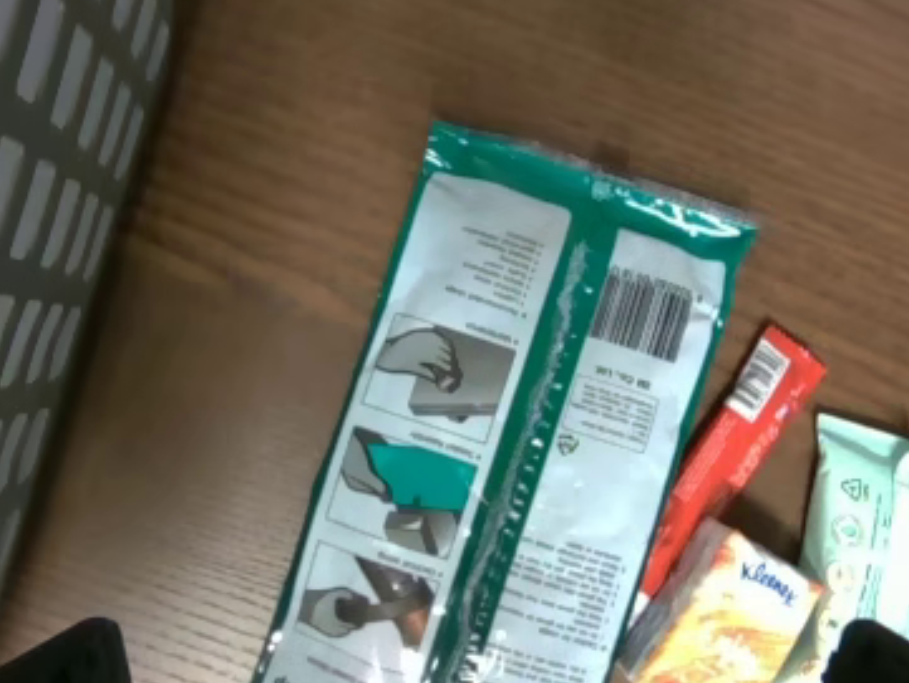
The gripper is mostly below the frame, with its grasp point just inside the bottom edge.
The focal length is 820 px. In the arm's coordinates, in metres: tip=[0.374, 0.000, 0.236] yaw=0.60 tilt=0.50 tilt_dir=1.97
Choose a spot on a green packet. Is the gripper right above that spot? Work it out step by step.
Green packet: pixel (555, 298)
Where the gripper would land: (409, 478)
Gap right in the image ≈ 0.056 m
Gap up in the image ≈ 0.071 m
Image right, in the arm's axes = (cos(yaw), sin(yaw)) = (cos(0.60), sin(0.60)) = (0.825, 0.565)
Image up, in the arm's axes = (-sin(yaw), cos(yaw)) = (-0.565, 0.825)
Move = gap right × image right + gap up × image up = 0.056 × (0.825, 0.565) + 0.071 × (-0.565, 0.825) = (0.006, 0.090) m
Target = tip + move = (0.374, 0.000) + (0.006, 0.090) = (0.380, 0.090) m
Distance to move = √(0.006² + 0.090²) = 0.090 m
Lined up (within 0.02 m)? 0.090 ≥ 0.02, so no
